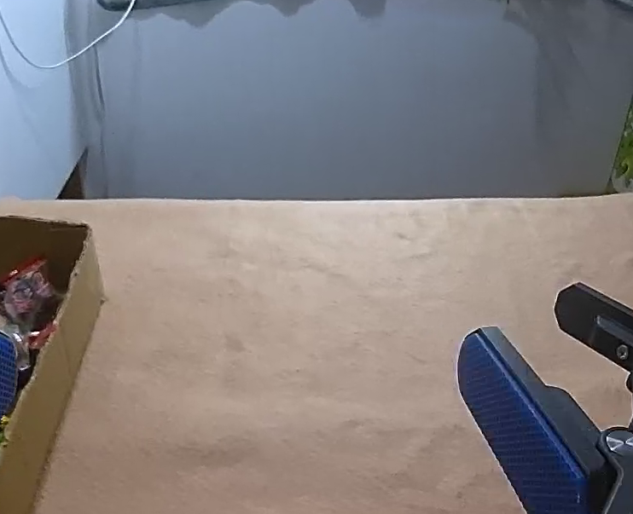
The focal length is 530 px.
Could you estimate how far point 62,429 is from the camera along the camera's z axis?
0.937 feet

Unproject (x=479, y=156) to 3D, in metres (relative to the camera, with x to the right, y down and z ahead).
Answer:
(0.324, -0.187, 0.985)

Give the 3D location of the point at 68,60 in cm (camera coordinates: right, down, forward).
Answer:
(-40.4, -31.9, 74.9)

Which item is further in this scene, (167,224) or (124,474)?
(167,224)

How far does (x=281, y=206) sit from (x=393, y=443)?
276 mm

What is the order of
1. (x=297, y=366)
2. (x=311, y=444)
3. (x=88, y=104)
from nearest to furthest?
(x=311, y=444) < (x=297, y=366) < (x=88, y=104)

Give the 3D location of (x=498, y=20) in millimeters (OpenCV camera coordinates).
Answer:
(341, -408, 834)

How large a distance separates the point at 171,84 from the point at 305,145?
26.1 cm

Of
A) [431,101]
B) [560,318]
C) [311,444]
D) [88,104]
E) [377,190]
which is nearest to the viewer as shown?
[560,318]

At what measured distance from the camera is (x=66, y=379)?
0.966 ft

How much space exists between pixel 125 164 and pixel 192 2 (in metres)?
0.329

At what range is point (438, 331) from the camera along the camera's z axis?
390mm

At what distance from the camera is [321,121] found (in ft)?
2.966

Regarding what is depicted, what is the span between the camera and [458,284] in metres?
0.436

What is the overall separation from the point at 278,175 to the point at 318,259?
0.532 meters

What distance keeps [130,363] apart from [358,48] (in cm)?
68.6

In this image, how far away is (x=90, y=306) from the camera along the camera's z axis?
0.345 meters

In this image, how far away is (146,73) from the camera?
818 mm

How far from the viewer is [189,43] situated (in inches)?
31.44

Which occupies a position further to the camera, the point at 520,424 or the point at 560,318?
the point at 560,318

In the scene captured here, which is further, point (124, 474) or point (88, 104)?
point (88, 104)

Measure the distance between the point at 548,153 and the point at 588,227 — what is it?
0.563m

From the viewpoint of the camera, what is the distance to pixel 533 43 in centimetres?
86.8
